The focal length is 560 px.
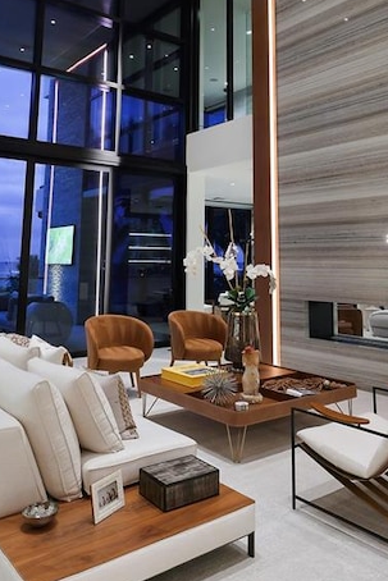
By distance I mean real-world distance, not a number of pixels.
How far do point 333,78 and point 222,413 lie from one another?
12.2ft

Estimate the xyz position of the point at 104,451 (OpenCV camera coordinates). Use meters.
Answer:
(-0.40, 0.69, 2.75)

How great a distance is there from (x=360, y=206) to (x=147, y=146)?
359 centimetres

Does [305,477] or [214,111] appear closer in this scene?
[305,477]

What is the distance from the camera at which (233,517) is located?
2.53 meters

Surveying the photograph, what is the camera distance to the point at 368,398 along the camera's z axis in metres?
5.34

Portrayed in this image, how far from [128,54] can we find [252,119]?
2.21 meters

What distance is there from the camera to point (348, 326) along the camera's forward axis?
574cm

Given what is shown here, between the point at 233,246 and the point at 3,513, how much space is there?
8.59 ft

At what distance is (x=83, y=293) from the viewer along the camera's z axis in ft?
24.1

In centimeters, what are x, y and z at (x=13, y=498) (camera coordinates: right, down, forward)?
(-71, 78, 246)

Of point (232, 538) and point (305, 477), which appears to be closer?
point (232, 538)

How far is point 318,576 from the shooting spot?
8.32ft

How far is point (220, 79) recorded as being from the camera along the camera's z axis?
25.3 feet

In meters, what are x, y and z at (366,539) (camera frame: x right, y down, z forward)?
(0.80, 1.10, 2.83)

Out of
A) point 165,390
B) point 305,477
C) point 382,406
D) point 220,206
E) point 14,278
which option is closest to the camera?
point 305,477

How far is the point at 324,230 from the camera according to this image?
19.0ft

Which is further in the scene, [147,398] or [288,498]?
[147,398]

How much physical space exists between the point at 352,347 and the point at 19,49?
5.16 metres

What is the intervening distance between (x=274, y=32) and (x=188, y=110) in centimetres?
223

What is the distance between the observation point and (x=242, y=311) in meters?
4.57

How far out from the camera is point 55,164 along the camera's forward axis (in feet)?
23.0

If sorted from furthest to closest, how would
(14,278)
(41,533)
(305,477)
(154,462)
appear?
(14,278) > (305,477) > (154,462) > (41,533)
